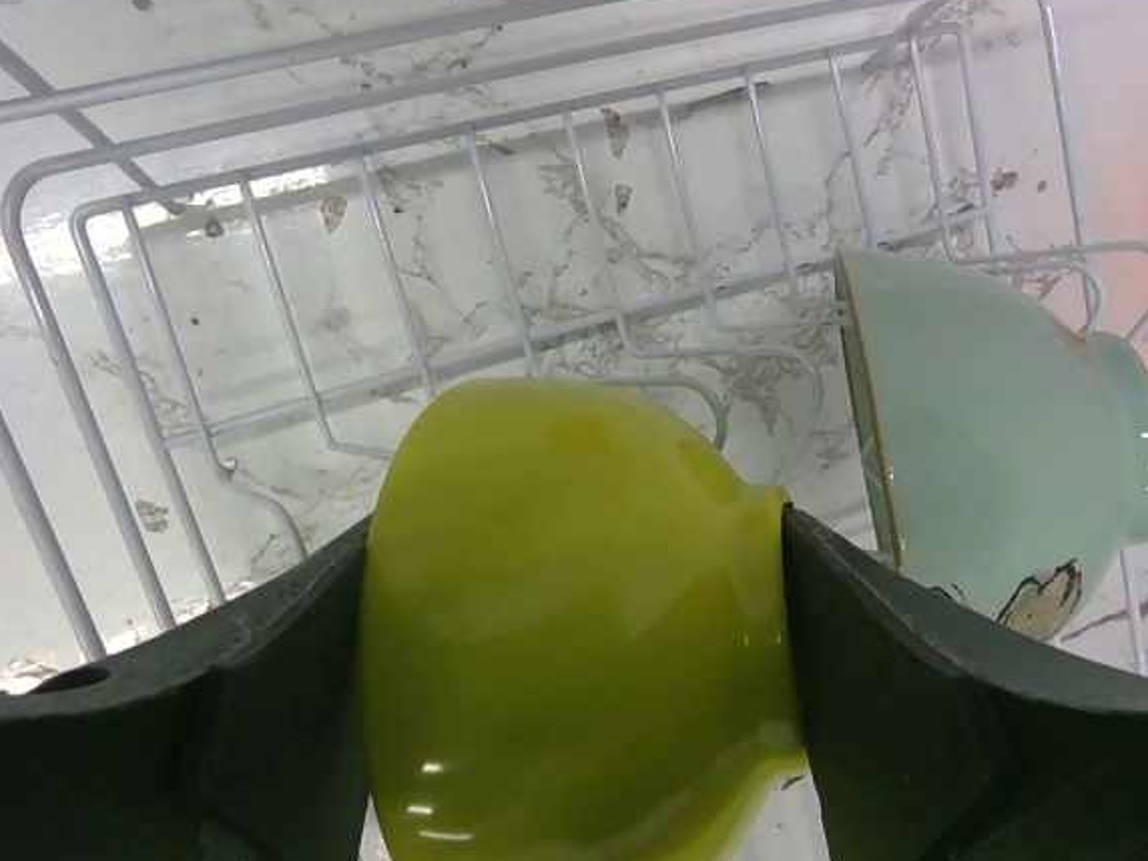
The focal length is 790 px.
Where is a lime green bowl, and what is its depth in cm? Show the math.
Pixel: (579, 697)
Endpoints: (362, 642), (785, 642)
Apparent size = 785 - 362 = 423 px
Physical size ≈ 6.6 cm
Depth = focal length · physical size / apparent size = 790 · 6.6 / 423 = 12.3 cm
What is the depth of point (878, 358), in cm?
16.4
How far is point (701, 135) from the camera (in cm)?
26.0
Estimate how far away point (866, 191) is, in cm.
27.9
